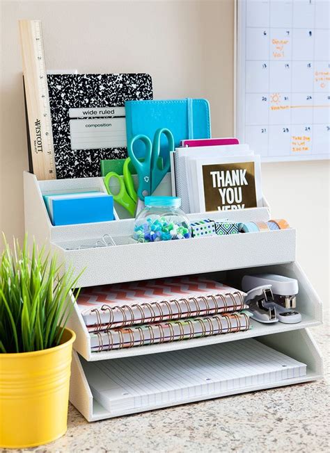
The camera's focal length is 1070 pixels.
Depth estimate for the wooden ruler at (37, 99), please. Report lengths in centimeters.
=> 137.9 centimeters.
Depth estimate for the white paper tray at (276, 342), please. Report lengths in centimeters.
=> 142.9 centimeters.
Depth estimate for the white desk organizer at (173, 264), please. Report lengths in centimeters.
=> 129.3 centimeters.
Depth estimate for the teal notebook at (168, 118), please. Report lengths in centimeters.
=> 145.2 centimeters.
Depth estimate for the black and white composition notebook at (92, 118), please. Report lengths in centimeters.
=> 142.5 centimeters.
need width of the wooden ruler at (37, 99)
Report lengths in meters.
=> 0.029 meters.
